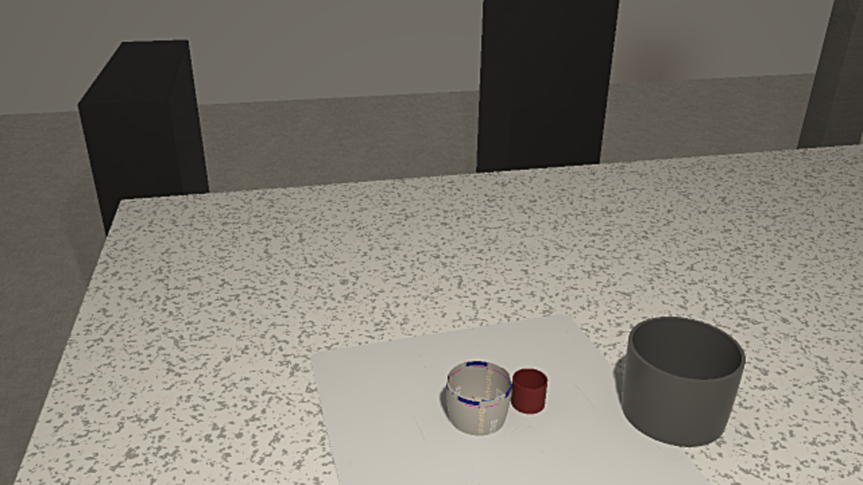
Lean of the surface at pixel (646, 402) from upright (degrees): 2°
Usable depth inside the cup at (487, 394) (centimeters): 4 centimeters
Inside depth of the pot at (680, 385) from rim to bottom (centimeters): 7 centimeters
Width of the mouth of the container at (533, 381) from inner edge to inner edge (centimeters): 3 centimeters
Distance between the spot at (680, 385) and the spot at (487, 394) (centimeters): 20 centimeters
